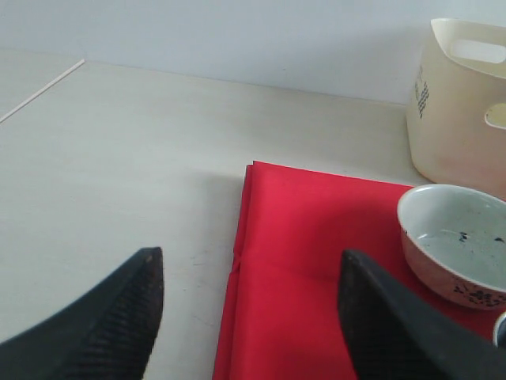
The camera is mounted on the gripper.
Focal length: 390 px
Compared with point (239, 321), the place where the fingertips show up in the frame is higher.
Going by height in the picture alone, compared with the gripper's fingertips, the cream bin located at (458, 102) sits higher.
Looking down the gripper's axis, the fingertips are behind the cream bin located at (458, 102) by 303 mm.
